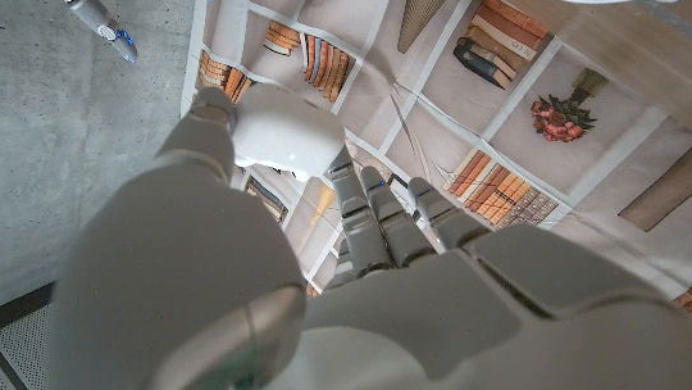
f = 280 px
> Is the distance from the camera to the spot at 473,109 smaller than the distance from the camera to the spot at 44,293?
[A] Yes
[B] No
A
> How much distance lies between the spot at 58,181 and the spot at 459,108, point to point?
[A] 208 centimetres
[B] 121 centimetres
B
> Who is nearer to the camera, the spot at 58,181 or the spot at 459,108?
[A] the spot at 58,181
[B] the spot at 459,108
B
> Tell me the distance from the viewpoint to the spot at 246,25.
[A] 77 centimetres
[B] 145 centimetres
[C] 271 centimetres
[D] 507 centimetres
A
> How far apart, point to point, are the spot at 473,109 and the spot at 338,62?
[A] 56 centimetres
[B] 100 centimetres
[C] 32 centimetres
C
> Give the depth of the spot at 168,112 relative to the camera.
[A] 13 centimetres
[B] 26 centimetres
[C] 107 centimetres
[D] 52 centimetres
C
